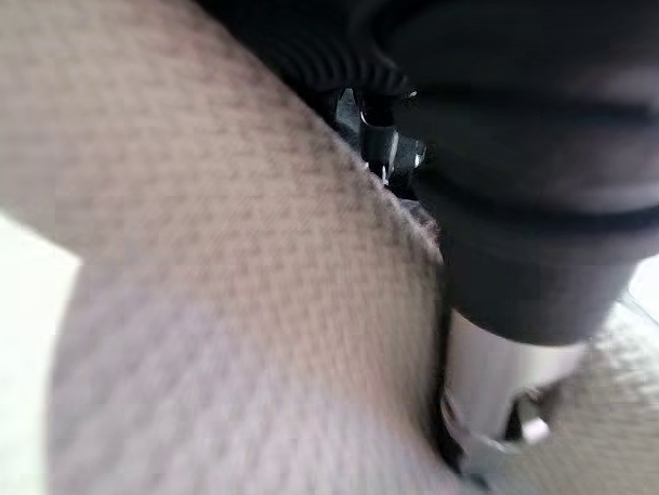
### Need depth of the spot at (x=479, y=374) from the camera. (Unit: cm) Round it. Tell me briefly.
The spot at (x=479, y=374) sits 7 cm from the camera.

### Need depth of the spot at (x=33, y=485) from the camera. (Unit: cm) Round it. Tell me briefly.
The spot at (x=33, y=485) sits 3 cm from the camera.

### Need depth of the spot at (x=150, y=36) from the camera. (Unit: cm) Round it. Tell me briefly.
The spot at (x=150, y=36) sits 6 cm from the camera.

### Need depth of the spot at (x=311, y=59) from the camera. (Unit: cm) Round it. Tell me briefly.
The spot at (x=311, y=59) sits 8 cm from the camera.

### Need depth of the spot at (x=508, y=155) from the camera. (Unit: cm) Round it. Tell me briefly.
The spot at (x=508, y=155) sits 5 cm from the camera.

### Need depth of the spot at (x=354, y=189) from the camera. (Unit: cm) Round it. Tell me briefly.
The spot at (x=354, y=189) sits 7 cm from the camera.

